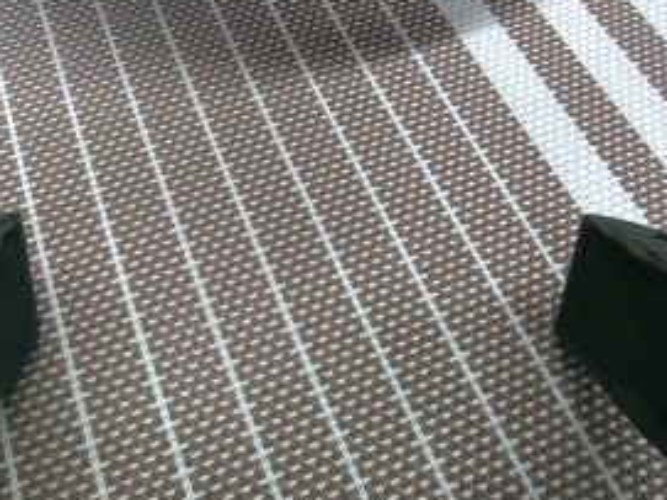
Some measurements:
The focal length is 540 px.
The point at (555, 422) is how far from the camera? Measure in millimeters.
96
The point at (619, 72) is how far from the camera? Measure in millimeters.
129
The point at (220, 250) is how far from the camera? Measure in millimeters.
100
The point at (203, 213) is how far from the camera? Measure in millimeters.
102
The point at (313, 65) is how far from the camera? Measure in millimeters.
120
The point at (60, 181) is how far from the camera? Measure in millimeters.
101
